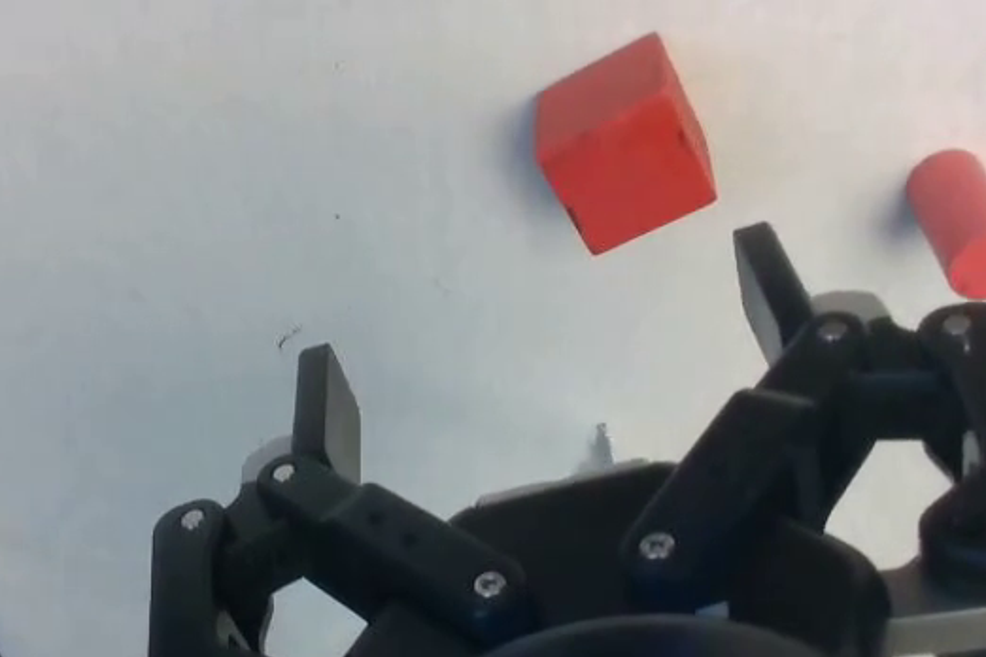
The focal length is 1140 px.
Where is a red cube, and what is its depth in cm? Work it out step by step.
Location: (622, 142)
Edge pixels: (583, 68), (658, 227)
Apparent size = √((658 − 583)² + (227 − 68)²) = 176 px
Real size ≈ 6.6 cm
Depth = focal length × real size / apparent size = 1140 × 6.6 / 176 = 42.8 cm
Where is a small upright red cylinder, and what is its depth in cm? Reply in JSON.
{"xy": [956, 218], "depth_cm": 41.8}
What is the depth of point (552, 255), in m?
0.491
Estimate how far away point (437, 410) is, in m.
0.558
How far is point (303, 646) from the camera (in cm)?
69.8
